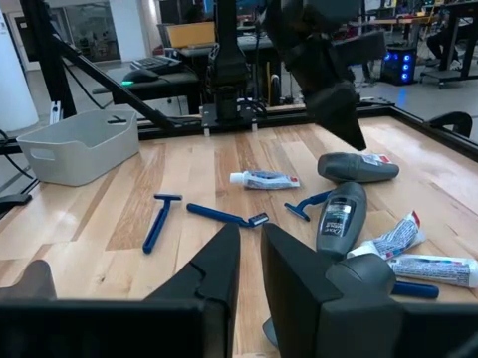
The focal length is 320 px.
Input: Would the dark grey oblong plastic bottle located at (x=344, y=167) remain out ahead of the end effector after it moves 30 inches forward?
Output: no
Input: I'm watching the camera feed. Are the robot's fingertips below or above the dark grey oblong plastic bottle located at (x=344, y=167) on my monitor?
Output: below
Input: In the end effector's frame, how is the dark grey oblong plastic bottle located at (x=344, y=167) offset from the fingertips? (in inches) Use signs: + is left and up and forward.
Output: -6.4, -3.4, 13.1
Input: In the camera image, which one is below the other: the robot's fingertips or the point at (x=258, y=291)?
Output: the point at (x=258, y=291)
